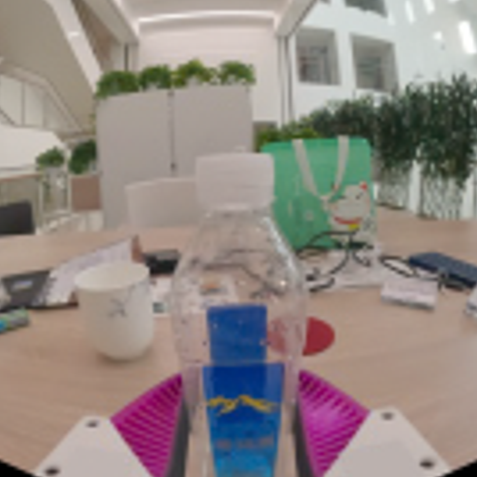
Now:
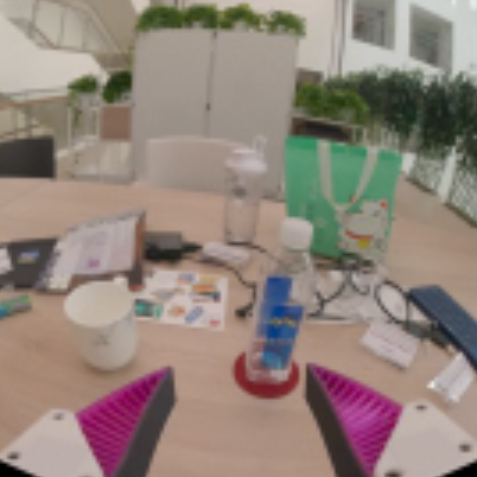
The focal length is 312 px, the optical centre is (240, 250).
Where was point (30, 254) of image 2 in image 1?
[24, 283]
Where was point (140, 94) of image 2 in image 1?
[106, 162]
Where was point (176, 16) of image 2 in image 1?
[131, 79]
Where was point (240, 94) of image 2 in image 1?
[202, 149]
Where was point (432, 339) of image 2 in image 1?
[447, 286]
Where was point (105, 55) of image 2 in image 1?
[66, 133]
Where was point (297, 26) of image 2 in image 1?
[246, 75]
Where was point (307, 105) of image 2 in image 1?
hidden
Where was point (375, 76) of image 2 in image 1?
[327, 112]
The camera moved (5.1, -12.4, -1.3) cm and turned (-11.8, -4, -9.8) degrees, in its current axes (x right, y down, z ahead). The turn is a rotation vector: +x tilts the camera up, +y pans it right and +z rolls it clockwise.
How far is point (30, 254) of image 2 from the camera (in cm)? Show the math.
In image 1: (24, 283)
Lens distortion: too large to triangulate
Depth: about 55.3 cm
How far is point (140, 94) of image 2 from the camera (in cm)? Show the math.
In image 1: (106, 162)
Lens distortion: too large to triangulate
Depth: about 267.8 cm
